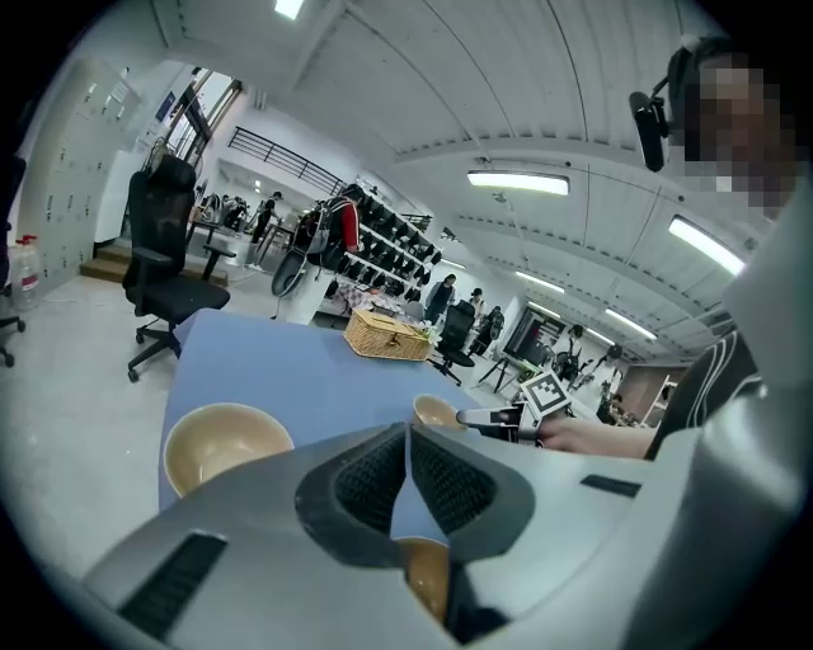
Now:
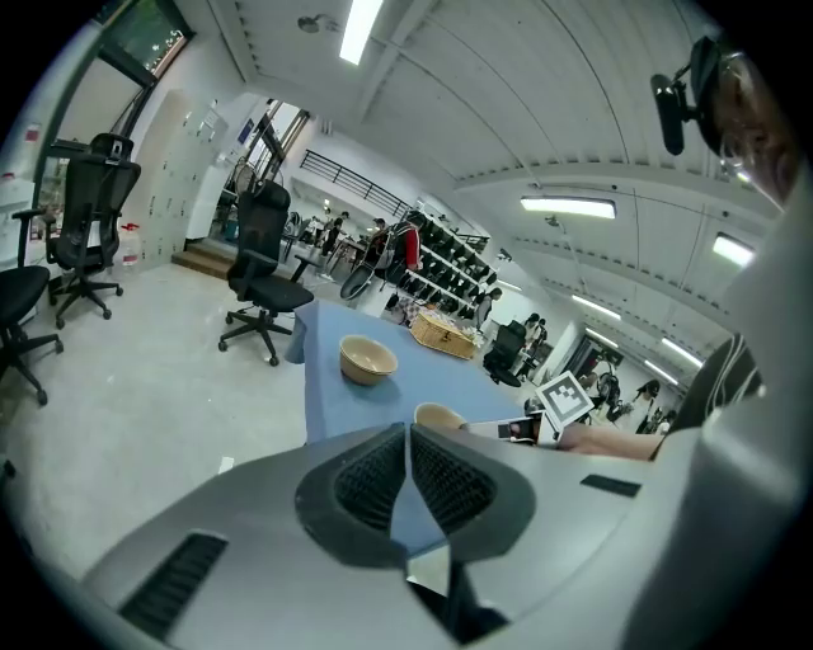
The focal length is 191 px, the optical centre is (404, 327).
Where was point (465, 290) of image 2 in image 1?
[410, 271]
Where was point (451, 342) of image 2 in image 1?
[400, 345]
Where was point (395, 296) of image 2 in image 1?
[334, 283]
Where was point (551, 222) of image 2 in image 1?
[499, 198]
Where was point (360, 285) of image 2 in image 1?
[293, 274]
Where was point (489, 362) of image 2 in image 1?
[441, 344]
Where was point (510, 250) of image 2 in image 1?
[453, 229]
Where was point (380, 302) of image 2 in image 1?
[317, 292]
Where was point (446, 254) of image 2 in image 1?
[388, 233]
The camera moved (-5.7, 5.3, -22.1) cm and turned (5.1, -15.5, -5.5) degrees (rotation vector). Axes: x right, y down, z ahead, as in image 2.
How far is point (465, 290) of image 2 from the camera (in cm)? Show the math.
In image 1: (410, 271)
Lens distortion: small
Without the rotation = (410, 271) rotated by (-5.1, 15.5, 5.5) degrees = (468, 290)
Parallax in x = 468 − 465 = 3 px, too small to triangulate
Estimated depth ≈ 339.9 cm
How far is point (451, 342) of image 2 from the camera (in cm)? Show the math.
In image 1: (400, 345)
Lens distortion: small
Without the rotation = (400, 345) rotated by (-5.1, 15.5, 5.5) degrees = (450, 365)
Parallax in y = 365 − 342 = 23 px
Pixels from centre = 365 − 327 = 38 px
Depth = (focal length × move down − pixels from centre × move ahead) ÷ parallax = (191 × 5.3 − 38 × (-22.1)) ÷ 23 = (1012.3 − (-839.8)) ÷ 23 = 1852.1 ÷ 23 = 80.5 cm
